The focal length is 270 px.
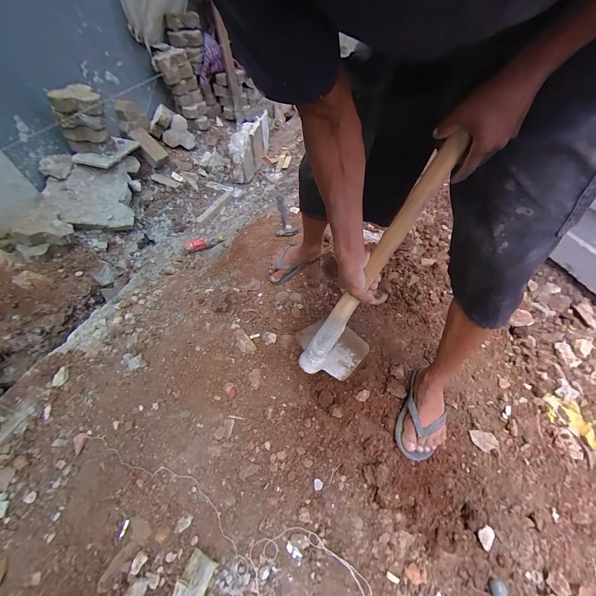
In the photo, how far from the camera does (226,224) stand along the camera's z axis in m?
1.463

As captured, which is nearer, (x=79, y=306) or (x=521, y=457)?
(x=521, y=457)

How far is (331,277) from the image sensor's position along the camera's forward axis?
965 millimetres

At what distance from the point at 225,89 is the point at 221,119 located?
168 mm

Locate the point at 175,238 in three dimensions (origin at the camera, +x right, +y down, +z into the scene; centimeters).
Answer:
(-62.8, -30.4, 139.7)

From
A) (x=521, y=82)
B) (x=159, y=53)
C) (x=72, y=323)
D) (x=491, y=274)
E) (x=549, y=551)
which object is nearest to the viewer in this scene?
(x=521, y=82)

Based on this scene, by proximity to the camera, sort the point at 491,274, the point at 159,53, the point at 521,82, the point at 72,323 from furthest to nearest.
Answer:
the point at 159,53
the point at 72,323
the point at 491,274
the point at 521,82

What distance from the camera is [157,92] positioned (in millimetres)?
1544

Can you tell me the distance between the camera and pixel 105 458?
2.662 ft

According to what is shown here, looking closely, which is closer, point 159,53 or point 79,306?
point 79,306

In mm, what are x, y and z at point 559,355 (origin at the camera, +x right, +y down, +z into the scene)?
(783, 172, 818)

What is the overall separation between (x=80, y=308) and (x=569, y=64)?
1550 millimetres

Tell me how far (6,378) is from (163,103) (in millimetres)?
1567

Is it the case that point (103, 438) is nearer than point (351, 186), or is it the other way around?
point (351, 186)

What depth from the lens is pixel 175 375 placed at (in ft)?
2.810

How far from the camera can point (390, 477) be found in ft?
2.012

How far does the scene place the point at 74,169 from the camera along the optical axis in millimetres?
1267

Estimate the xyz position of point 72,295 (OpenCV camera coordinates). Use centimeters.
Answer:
(-95.3, -0.9, 115.0)

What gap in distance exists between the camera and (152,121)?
1.524 metres

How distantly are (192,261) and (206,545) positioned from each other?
1049mm

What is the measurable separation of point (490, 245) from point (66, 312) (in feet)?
4.803

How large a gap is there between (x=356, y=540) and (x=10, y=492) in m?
1.017

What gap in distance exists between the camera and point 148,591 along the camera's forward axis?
1.802 feet
